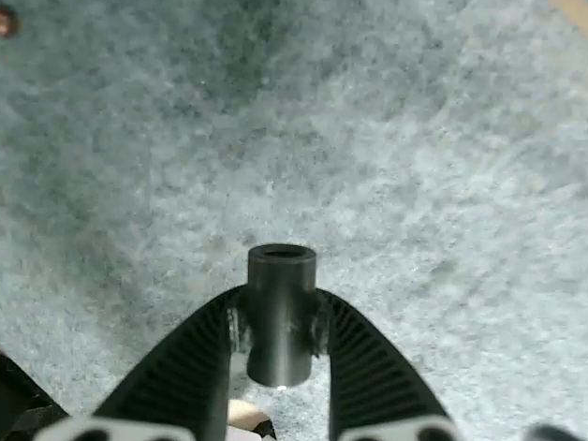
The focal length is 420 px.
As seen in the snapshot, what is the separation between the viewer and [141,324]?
0.211 m

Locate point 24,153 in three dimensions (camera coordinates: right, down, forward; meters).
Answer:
(-0.116, -0.029, 0.185)

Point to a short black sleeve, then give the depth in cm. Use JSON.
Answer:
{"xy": [280, 276], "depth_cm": 10.8}

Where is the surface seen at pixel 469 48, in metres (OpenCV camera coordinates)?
(0.070, -0.069, 0.168)

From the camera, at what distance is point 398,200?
0.189 metres

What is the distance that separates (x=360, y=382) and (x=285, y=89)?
0.123 metres

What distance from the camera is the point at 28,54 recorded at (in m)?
0.171

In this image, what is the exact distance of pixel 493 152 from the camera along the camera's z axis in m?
0.180

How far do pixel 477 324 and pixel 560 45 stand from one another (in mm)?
132

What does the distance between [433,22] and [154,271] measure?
0.162 metres

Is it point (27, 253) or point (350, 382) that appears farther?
point (27, 253)

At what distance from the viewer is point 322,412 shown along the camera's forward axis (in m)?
0.235

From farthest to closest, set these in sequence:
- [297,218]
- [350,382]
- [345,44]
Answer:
[297,218] → [345,44] → [350,382]

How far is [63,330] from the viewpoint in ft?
0.705

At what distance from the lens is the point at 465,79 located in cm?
17.1

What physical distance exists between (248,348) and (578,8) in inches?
6.87

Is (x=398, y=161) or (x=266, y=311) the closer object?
(x=266, y=311)

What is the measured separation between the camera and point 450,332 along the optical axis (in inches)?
8.46
